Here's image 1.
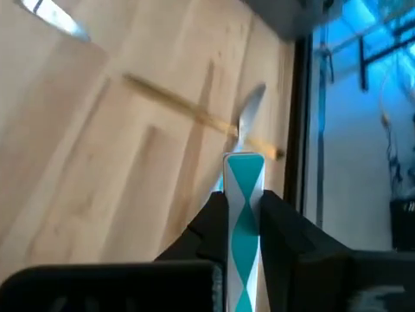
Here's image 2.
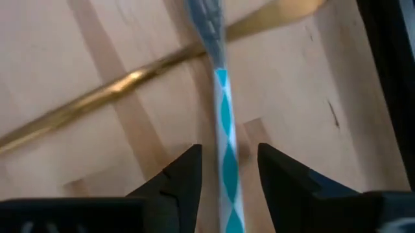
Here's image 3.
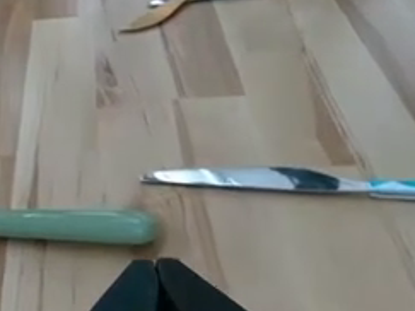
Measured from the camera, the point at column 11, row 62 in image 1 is 20.2 centimetres away.
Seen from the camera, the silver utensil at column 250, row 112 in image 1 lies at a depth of 34.2 centimetres.
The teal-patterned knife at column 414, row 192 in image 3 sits 28.4 centimetres from the camera.
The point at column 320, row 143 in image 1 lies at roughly 209.3 centimetres from the camera.
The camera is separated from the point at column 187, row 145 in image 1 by 27.5 centimetres.
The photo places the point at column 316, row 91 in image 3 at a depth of 34.5 centimetres.
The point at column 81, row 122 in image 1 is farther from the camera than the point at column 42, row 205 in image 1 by 3.0 centimetres.
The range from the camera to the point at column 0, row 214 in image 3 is 24.5 centimetres.
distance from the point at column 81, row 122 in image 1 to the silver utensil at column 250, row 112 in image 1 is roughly 19.5 centimetres
